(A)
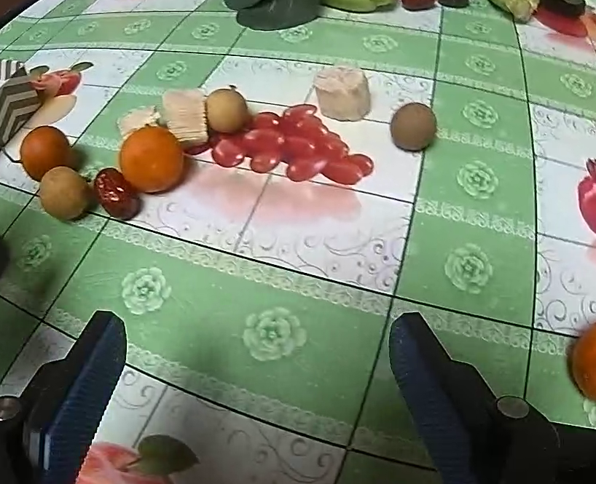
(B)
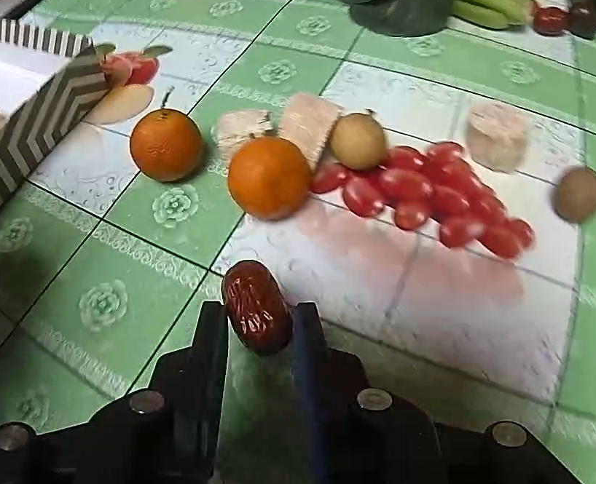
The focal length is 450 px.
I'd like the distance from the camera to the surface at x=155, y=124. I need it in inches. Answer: I'd say 6.7 inches.
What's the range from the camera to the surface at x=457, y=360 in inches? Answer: It's 5.5 inches away.
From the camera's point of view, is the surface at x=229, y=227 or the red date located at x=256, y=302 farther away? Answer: The surface at x=229, y=227, I'd say.
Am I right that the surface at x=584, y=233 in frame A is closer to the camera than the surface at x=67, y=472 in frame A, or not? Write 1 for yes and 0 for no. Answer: 0
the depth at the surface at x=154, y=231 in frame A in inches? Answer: I'd estimate 7.7 inches.
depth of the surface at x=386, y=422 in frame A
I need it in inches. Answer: About 5.6 inches from the camera.
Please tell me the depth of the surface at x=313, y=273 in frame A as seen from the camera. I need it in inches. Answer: The depth is 7.0 inches.
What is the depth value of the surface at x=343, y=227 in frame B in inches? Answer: Approximately 6.8 inches.
